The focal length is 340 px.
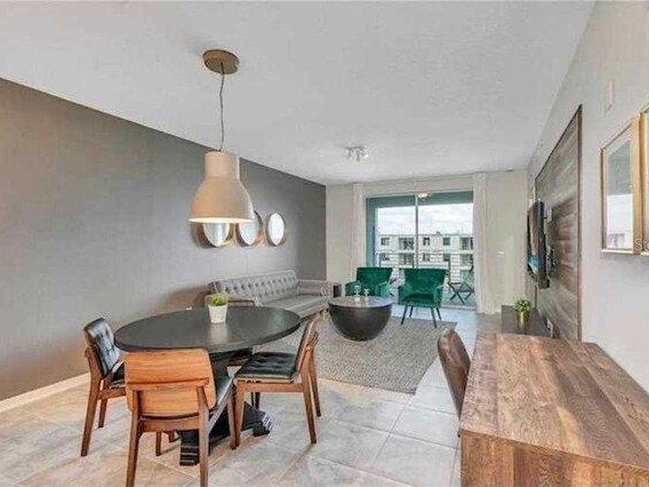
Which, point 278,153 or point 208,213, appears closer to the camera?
point 208,213

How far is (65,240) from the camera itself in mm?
3114

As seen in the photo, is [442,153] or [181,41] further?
[442,153]

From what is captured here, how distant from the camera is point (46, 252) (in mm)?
2992

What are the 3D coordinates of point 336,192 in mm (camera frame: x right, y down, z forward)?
(283, -1131, 7479)

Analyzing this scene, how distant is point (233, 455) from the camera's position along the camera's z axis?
2.09 metres

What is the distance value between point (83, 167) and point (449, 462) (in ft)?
12.5

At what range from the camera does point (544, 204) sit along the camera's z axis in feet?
11.1

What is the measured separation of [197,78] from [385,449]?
9.76ft

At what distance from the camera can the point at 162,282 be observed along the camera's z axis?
12.9 feet

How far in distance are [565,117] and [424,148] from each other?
2.06 metres

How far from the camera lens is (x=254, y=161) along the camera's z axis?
212 inches

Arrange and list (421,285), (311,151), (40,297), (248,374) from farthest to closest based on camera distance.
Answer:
(421,285), (311,151), (40,297), (248,374)

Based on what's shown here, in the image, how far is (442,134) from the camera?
3.93 meters

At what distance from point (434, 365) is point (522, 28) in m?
2.97

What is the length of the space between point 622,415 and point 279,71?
2.70 m

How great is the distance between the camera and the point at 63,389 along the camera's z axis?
3066mm

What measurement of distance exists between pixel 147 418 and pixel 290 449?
34.6 inches

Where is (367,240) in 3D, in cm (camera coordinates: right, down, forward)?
(94, -6, 725)

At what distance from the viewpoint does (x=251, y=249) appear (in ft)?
17.4

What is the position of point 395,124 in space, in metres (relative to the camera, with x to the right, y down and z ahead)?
(0.78, -1.30, 3.62)

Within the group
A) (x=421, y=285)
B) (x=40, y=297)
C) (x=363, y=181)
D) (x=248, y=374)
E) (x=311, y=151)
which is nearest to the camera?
(x=248, y=374)

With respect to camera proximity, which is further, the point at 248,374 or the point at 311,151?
the point at 311,151
